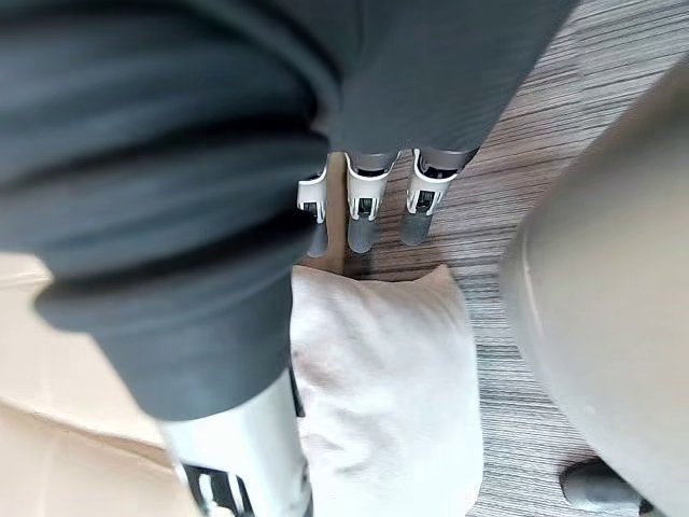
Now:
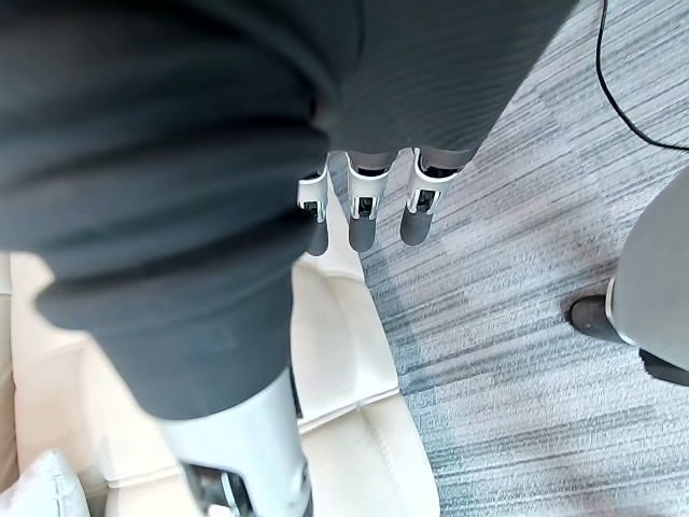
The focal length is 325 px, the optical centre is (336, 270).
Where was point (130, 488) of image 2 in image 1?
hidden
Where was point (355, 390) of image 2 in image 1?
hidden
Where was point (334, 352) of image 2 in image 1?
hidden
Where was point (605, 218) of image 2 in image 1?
hidden
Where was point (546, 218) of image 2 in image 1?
[526, 164]
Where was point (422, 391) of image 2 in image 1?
hidden
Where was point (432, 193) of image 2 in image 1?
on the gripper
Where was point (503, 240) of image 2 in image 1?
[478, 176]
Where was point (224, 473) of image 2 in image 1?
on the gripper
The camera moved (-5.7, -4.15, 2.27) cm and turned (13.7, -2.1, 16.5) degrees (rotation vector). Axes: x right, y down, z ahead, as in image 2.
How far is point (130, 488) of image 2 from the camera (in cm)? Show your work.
Same point in image 1: hidden, so can't triangulate
Estimated depth ~ 32.8 cm
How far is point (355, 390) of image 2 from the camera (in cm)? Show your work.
Same point in image 1: hidden, so can't triangulate
Estimated depth ~ 41.8 cm
